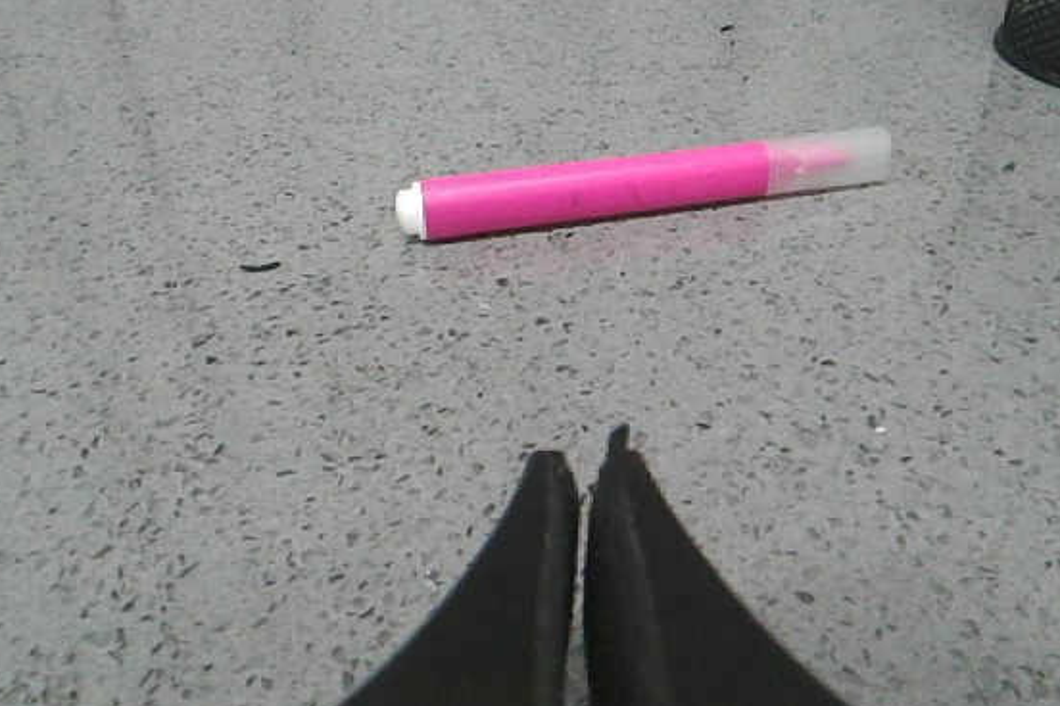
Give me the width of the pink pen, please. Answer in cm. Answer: 1.6
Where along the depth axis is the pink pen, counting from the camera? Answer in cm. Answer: 24.4
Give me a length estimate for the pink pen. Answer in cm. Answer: 13.6
